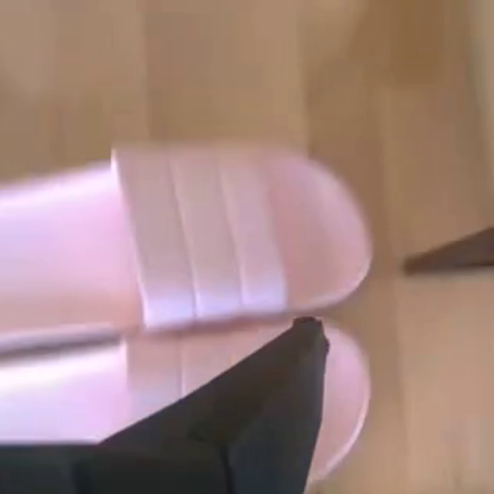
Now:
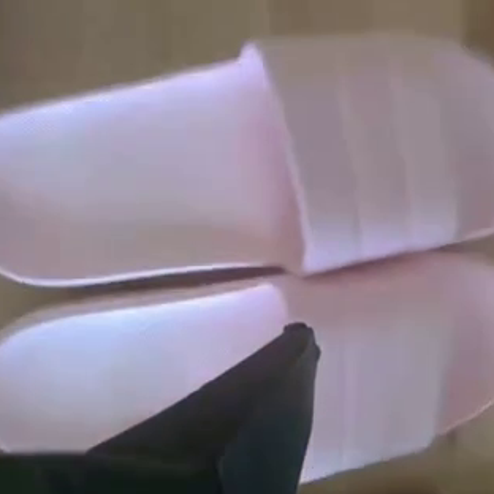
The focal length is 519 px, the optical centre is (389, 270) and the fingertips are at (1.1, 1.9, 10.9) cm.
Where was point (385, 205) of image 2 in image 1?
[218, 274]
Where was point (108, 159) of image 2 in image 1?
out of view
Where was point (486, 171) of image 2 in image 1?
[321, 250]
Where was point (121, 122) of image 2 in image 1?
[7, 212]
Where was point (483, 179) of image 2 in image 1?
[318, 256]
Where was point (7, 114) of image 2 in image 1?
out of view
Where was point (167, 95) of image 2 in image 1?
[45, 190]
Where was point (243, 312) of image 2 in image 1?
[95, 373]
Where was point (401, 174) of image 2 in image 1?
[233, 249]
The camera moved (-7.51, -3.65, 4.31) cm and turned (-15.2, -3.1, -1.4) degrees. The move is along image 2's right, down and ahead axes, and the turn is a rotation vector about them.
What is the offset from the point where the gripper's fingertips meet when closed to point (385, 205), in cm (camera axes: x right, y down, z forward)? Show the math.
In image 1: (218, 274)
Lens distortion: small
With the camera's turn undone = (218, 274) rotated by (15.2, 3.1, 1.4) degrees = (245, 130)
Disparity in x = 245 − 385 = -140 px
Pixels from centre = 245 − 389 = -144 px
Depth = (focal length × move right − pixels from centre × move ahead) / disparity = (519 × (-7.51) − (-144) × 4.31) / (-140) = (-3897.69 − (-620.64)) / (-140) = -3277.05 / (-140) = 23.4 cm
Right of the camera = (x − centre x) × depth / focal length = (385 − 389) × 23.4 / 519 = -0.2 cm
Down from the camera = (y − centre y) × depth / focal length = (205 − 270) × 23.4 / 519 = -2.9 cm
Offset = (right, down, depth) − fingertips = (-0.2, -2.9, 23.4) − (1.1, 1.9, 10.9) = (-1.3, -4.8, 12.5) cm
Is that point where the fingertips would close? no
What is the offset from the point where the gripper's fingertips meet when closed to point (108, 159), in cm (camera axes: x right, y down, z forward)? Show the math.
In image 1: out of view, so can't triangulate
Depth ≈ 23.9 cm
Right of the camera = (x − centre x) × depth / focal length = (108 − 389) × 23.9 / 519 = -12.9 cm
Down from the camera = (y − centre y) × depth / focal length = (159 − 270) × 23.9 / 519 = -5.1 cm
Offset = (right, down, depth) − fingertips = (-12.9, -5.1, 23.9) − (1.1, 1.9, 10.9) = (-14.0, -7.0, 13.0) cm
Is that point where the fingertips would close? no
